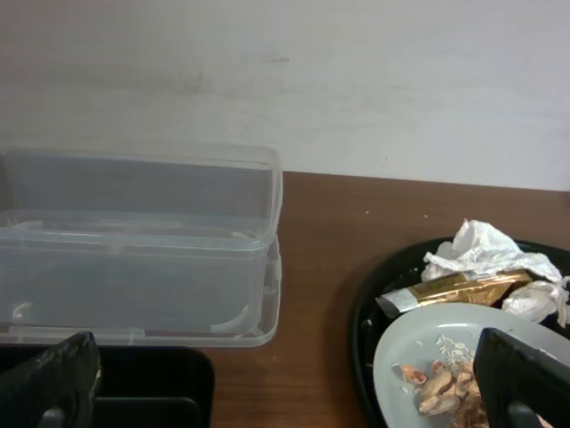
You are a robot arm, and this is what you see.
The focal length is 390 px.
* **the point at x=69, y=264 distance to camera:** 26.7 cm
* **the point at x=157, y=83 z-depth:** 56.0 cm
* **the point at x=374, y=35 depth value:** 52.3 cm
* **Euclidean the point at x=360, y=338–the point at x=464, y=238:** 17.7 cm
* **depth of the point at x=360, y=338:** 30.6 cm
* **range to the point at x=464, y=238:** 40.1 cm
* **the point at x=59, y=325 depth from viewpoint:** 30.8 cm
